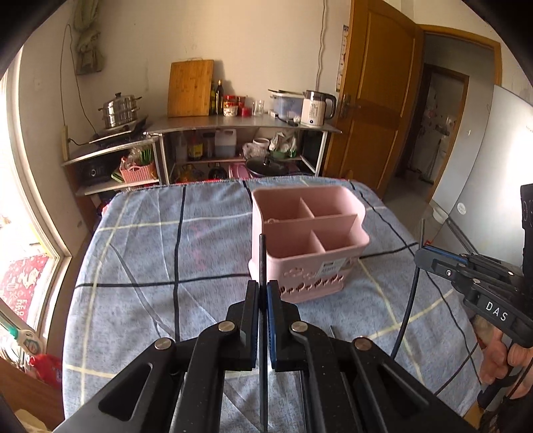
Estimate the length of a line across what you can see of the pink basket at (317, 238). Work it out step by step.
Physical size ~ 17.0 cm
Opposite edges: (306, 186), (310, 299)
Apparent size = sqrt((310 - 306)**2 + (299 - 186)**2) = 113 px
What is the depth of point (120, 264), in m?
0.30
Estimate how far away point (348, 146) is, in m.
1.36
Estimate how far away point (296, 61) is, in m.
1.14
